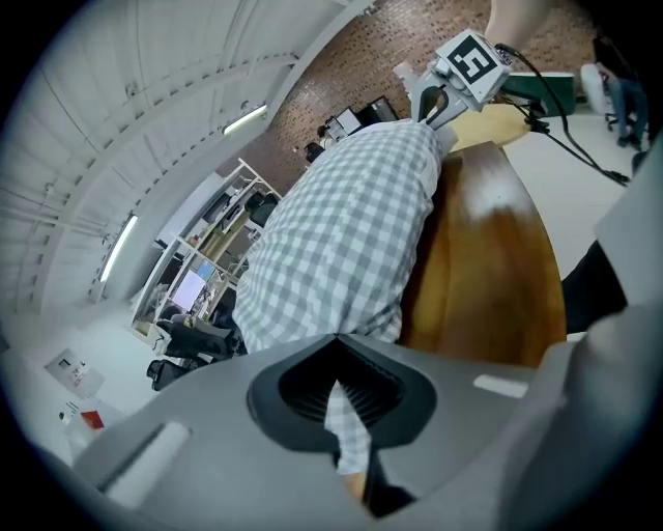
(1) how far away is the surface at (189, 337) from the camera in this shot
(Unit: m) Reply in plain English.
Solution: Maybe 1.04 meters.
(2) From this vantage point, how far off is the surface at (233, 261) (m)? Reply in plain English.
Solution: Depth: 2.57 meters.
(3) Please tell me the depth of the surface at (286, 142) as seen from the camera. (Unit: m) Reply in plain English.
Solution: Somewhere near 3.31 meters.
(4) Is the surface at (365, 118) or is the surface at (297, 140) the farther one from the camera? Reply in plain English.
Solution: The farther one is the surface at (297, 140).
